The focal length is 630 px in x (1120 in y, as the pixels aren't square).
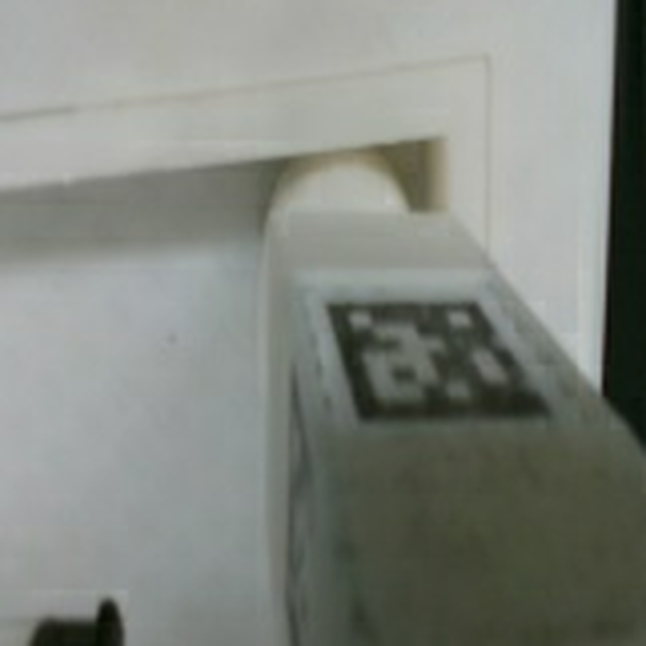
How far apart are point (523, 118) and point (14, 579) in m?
0.129

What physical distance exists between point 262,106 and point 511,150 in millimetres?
42

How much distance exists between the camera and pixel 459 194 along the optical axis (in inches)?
4.27

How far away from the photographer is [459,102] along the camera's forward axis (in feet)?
0.346

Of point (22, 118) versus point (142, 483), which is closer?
point (22, 118)

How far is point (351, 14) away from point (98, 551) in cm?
9.6

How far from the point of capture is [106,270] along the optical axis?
0.455ft

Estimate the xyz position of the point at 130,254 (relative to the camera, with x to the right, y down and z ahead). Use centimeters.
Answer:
(-4.2, -0.8, 13.8)

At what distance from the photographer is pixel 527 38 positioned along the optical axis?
0.341ft

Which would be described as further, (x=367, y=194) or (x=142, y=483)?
(x=142, y=483)

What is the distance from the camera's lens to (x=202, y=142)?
10.7 centimetres

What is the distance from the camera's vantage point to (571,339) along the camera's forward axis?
0.113 meters

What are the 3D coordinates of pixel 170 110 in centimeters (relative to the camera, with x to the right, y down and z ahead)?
(-2.5, -2.0, 10.6)

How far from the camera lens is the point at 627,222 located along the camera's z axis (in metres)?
0.138

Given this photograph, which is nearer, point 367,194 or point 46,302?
point 367,194

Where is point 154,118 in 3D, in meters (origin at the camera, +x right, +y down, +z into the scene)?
(-0.028, -0.019, 0.106)

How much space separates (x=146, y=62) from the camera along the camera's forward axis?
0.341ft

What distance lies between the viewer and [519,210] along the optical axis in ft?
0.358

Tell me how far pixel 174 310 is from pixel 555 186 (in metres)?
0.080

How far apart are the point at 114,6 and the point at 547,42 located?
70 millimetres

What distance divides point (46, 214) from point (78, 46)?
4.0cm
